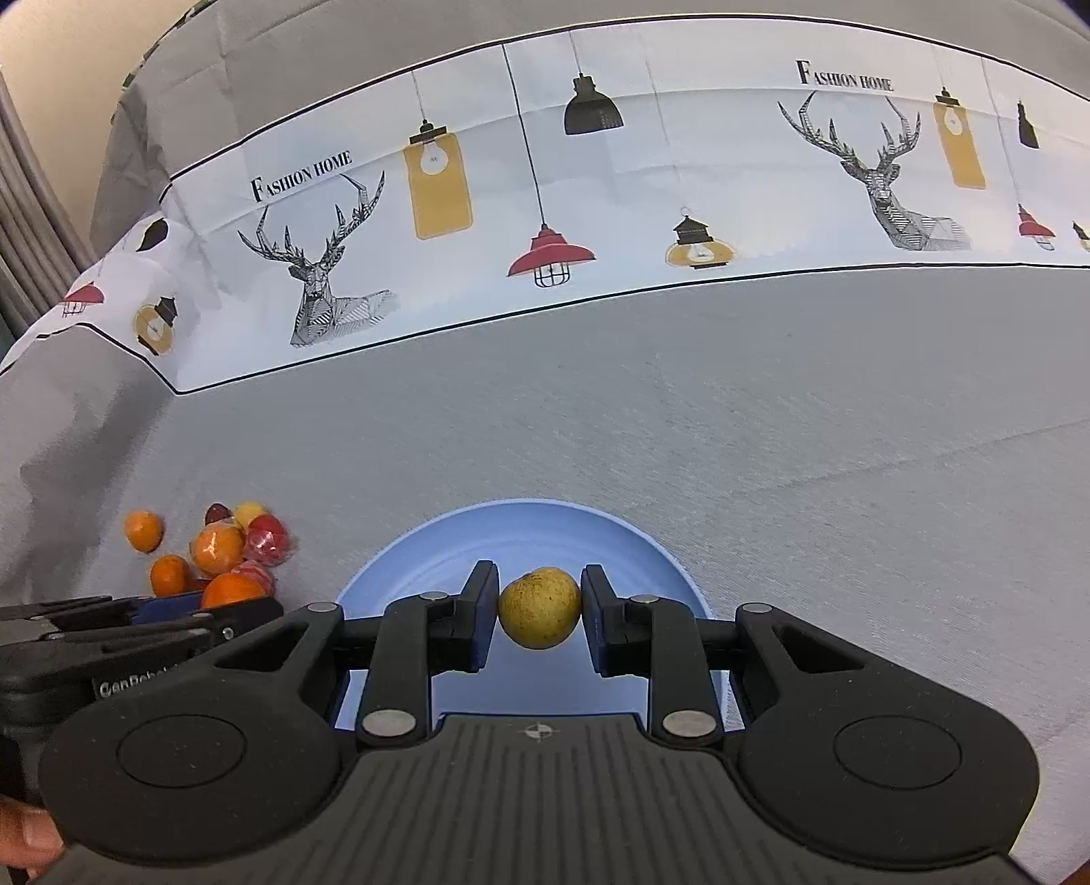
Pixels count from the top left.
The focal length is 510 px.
Q1. Would the small round yellow fruit seen at [539, 606] need a longer hook than the red fruit seen at [266, 536] to pull it in to the camera?
A1. no

Q2. Sliding the red fruit seen at [266, 536] straight sideways out of the frame, which way is the shorter trip, right or left?
A2. left

Q3. If the red fruit seen at [266, 536] is struck on the side facing away from the small round yellow fruit seen at [539, 606], which way does it get knocked from the camera's view, right or left?
A3. right

Q4. With one ping from a sonar on the camera, would it pick up the echo off the small round yellow fruit seen at [539, 606] after the one off the red fruit seen at [266, 536]?
A4. no

